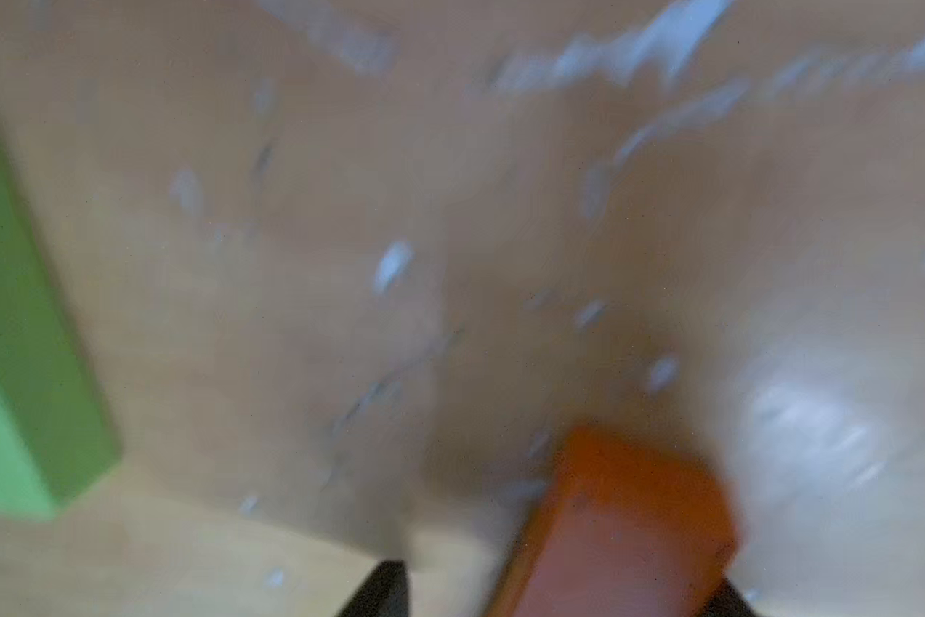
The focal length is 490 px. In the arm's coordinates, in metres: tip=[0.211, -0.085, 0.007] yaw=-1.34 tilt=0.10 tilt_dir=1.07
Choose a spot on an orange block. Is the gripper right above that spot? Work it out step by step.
Orange block: pixel (606, 586)
Going straight down, the gripper lands at: (533, 586)
Error right in the image ≈ 0.012 m
Error up in the image ≈ 0.014 m
Image right, in the arm's axes = (cos(yaw), sin(yaw)) = (cos(-1.34), sin(-1.34)) = (0.229, -0.973)
Image up, in the arm's axes = (-sin(yaw), cos(yaw)) = (0.973, 0.229)
Move = error right × image right + error up × image up = 0.012 × (0.229, -0.973) + 0.014 × (0.973, 0.229) = (0.016, -0.008) m
Target = tip + move = (0.211, -0.085) + (0.016, -0.008) = (0.227, -0.093) m
Distance to move = √(0.016² + (-0.008)²) = 0.018 m
Lined up (within 0.02 m)? 0.018 < 0.02, so yes
